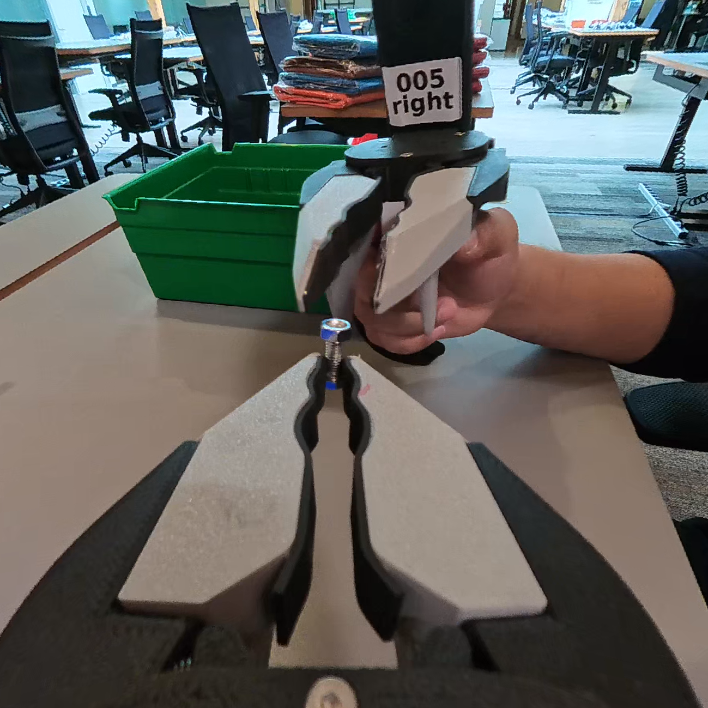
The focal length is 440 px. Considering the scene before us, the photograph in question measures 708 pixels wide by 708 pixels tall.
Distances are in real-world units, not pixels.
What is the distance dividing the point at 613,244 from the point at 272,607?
286.4 centimetres

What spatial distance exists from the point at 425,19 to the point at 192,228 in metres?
0.246

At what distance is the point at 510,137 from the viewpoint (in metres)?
4.525

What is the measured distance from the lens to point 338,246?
6.84 inches

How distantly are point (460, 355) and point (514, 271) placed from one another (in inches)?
3.93

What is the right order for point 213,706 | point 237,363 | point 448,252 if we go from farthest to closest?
point 237,363
point 448,252
point 213,706

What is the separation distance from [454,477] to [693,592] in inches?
8.23

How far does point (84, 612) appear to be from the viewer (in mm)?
58

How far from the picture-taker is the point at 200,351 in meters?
0.373

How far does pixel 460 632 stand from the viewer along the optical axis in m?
0.057

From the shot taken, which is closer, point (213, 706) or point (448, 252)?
point (213, 706)

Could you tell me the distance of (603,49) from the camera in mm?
5143

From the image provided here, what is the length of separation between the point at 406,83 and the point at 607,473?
0.246 m

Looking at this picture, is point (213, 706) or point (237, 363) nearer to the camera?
point (213, 706)

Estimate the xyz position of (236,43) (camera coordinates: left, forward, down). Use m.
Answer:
(0.559, 2.212, -1.429)

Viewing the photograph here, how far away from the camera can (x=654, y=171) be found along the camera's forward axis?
141.11 inches

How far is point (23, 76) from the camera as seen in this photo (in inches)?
94.42

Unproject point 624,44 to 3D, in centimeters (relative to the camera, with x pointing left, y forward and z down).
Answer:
(-278.6, 506.3, -314.2)

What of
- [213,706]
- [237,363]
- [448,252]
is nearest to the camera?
[213,706]

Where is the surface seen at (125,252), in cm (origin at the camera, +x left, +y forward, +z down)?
(28.4, 54.7, -12.0)

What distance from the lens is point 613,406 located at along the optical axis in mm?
316

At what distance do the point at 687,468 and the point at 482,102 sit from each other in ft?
4.507
